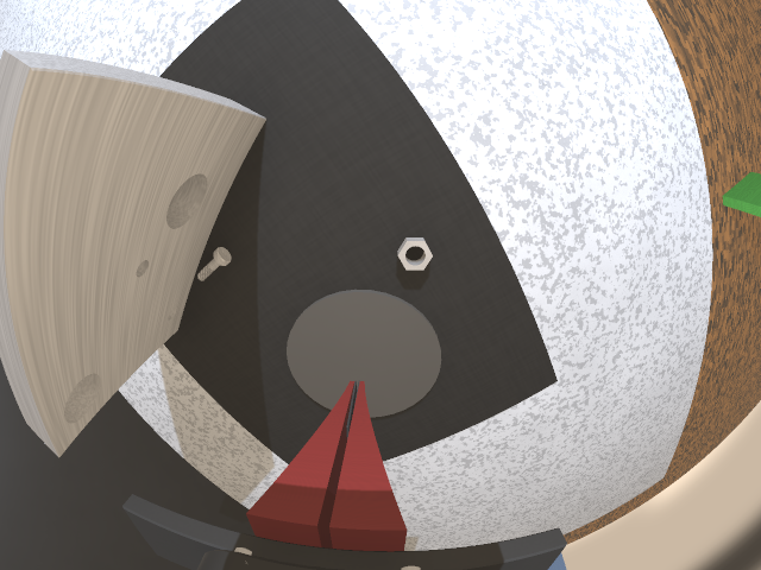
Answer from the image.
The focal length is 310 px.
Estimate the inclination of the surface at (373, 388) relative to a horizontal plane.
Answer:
0°.
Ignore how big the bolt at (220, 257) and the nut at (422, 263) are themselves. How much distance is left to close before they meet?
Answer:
9.8 cm.
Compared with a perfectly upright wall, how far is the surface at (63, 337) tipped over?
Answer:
0°.
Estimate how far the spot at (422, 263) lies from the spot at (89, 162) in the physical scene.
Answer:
15.0 cm.
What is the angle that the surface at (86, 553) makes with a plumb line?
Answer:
0°.
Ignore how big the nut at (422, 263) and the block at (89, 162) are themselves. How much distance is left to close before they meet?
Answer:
10.0 cm.
